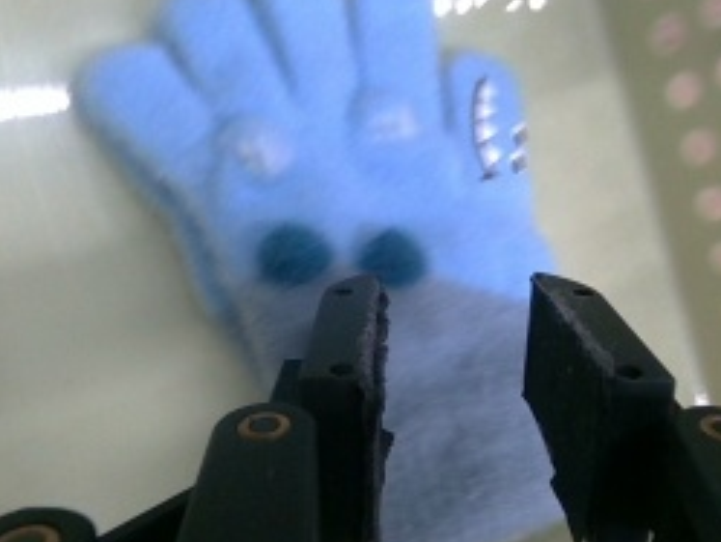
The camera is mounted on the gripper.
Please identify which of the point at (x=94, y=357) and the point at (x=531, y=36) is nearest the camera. point at (x=94, y=357)
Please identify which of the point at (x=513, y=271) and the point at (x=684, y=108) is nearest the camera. point at (x=513, y=271)
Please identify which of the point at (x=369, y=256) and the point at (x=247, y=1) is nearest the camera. point at (x=369, y=256)
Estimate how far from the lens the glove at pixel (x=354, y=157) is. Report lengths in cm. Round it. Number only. 13
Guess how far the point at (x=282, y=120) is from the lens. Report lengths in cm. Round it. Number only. 13
